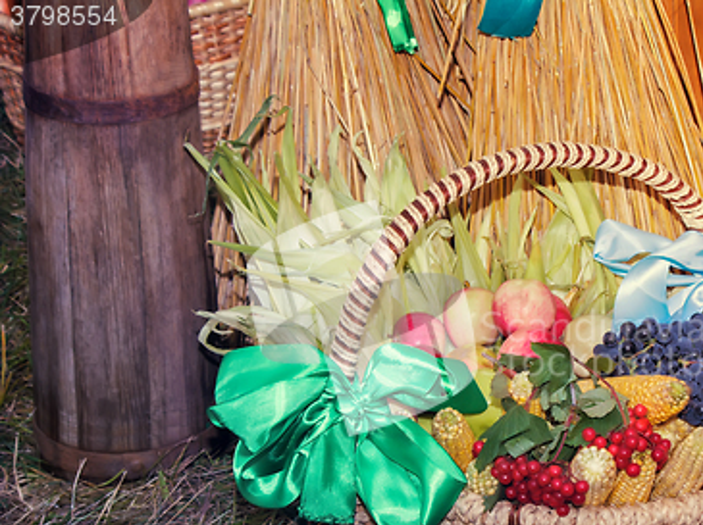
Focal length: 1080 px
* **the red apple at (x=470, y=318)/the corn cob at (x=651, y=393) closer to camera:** The corn cob
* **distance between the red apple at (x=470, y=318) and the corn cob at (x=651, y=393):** 0.25 m
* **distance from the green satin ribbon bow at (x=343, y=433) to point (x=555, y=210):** 0.42 m
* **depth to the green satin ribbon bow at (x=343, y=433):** 1.04 m
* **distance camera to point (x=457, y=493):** 1.00 m
